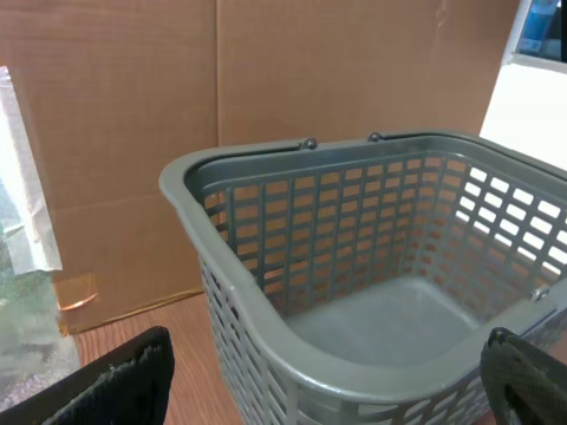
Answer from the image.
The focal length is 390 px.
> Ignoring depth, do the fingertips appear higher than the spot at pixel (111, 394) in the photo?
yes
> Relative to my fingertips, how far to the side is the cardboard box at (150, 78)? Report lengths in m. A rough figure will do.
left by 0.19 meters
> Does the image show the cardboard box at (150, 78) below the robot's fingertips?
no
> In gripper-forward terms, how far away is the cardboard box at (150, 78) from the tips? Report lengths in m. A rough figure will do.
0.36 meters
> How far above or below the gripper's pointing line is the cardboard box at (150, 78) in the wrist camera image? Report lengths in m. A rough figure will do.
up by 0.02 meters
